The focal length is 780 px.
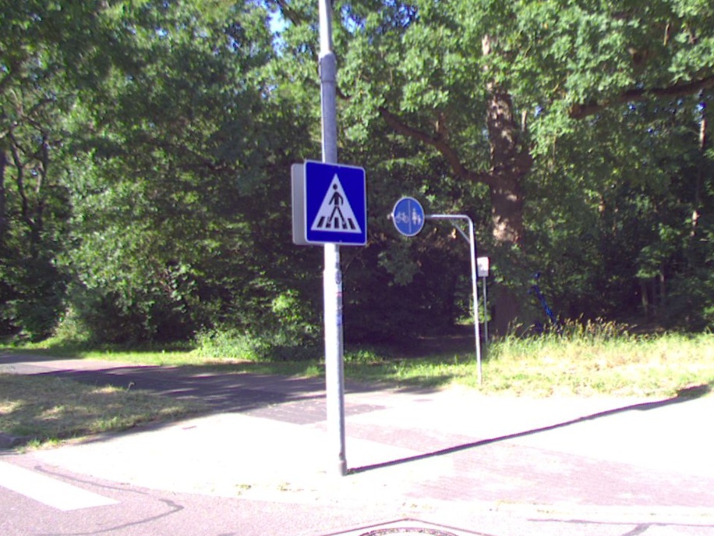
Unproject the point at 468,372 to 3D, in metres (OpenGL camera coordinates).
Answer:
(2.18, -1.97, -14.93)

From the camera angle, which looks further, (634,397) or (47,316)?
(47,316)

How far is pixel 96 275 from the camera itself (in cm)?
2511

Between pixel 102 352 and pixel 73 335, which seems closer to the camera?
pixel 102 352

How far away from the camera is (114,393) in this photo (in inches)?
535

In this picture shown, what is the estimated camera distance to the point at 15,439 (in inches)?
386

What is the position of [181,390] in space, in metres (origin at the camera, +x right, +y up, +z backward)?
(-3.31, -2.25, -14.77)

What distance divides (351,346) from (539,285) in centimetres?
566

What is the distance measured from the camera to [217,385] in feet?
50.3

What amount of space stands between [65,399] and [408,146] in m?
13.3

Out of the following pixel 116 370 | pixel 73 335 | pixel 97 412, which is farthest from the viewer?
pixel 73 335

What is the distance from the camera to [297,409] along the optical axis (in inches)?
457

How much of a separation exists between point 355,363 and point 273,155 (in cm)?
515

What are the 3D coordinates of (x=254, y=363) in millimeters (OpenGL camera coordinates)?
(-2673, -2424, -20434)

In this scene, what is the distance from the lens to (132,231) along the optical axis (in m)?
21.1

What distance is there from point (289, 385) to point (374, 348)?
7386mm

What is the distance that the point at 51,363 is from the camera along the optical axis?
2287 cm

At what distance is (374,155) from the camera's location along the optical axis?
22.8 m

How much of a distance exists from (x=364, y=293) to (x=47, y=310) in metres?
19.9

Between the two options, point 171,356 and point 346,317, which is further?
point 171,356

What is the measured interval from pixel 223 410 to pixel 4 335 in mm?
30932

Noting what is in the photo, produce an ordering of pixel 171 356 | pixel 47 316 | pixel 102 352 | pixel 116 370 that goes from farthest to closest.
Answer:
pixel 47 316 > pixel 102 352 > pixel 171 356 > pixel 116 370

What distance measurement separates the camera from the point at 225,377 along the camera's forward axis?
17.0 m
